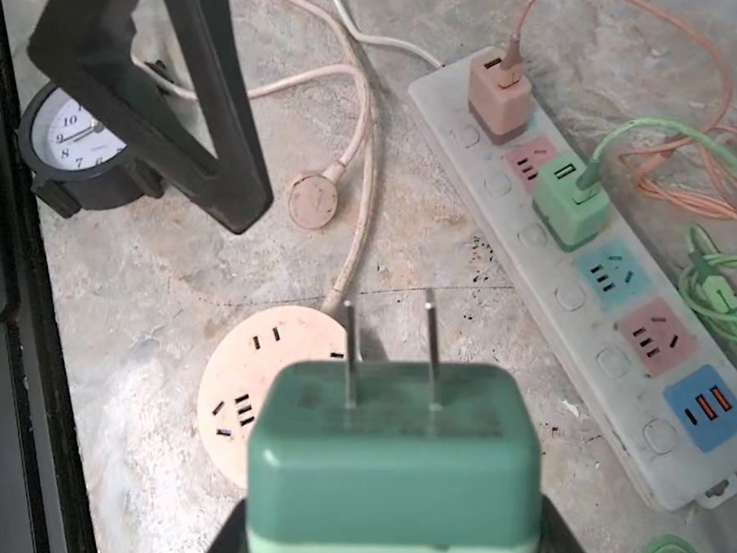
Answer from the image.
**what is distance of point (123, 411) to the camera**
38cm

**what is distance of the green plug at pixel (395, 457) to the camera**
8cm

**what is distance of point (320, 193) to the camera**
38cm

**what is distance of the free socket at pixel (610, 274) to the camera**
34cm

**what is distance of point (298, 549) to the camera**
8cm

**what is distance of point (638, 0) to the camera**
44cm

